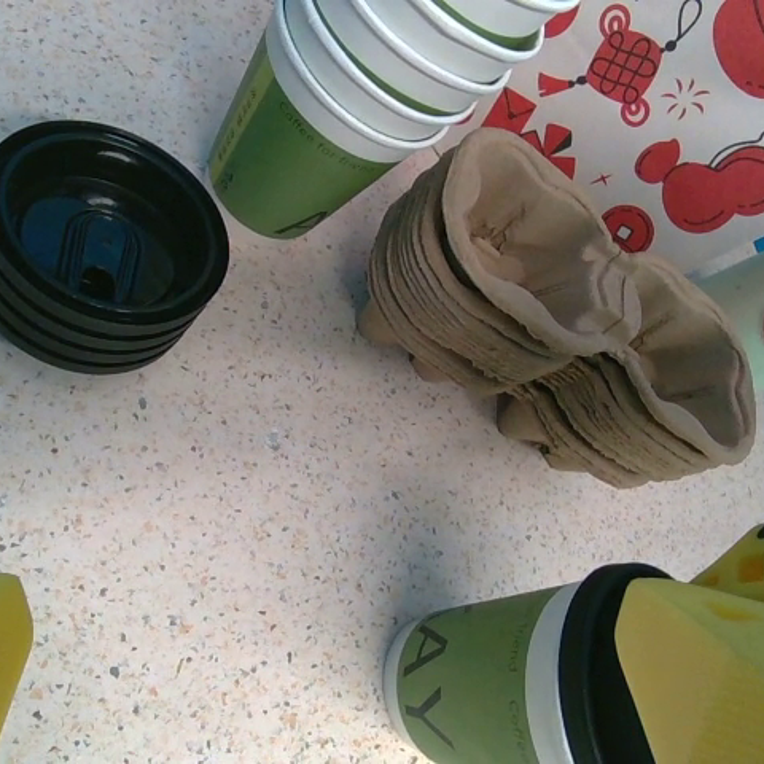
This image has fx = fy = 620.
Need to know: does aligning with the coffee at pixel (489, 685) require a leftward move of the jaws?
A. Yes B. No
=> B.
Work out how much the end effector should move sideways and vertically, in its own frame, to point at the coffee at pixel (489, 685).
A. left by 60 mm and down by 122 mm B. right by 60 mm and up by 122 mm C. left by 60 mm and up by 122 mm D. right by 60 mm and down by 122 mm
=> D.
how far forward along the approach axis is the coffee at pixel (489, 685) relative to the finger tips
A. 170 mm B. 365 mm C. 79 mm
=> C.
